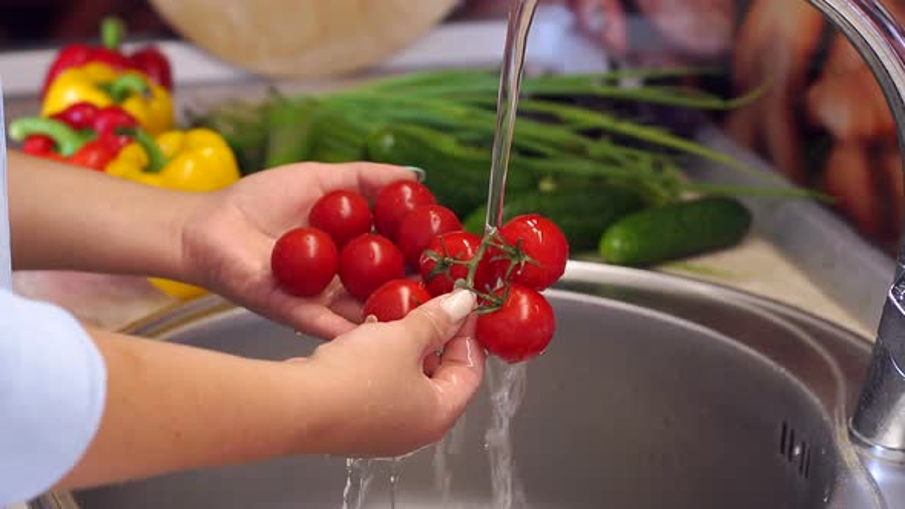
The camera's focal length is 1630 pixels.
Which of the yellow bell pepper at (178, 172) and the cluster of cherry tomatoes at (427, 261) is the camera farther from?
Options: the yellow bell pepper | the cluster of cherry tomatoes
the yellow bell pepper
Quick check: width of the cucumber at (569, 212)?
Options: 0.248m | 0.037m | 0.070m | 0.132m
0.037m
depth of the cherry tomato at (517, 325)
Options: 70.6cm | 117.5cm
70.6cm
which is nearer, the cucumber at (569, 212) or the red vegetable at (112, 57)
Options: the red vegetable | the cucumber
the cucumber
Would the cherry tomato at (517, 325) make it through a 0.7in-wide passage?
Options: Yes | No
No
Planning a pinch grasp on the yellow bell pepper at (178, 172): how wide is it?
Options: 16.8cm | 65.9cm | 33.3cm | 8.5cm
8.5cm
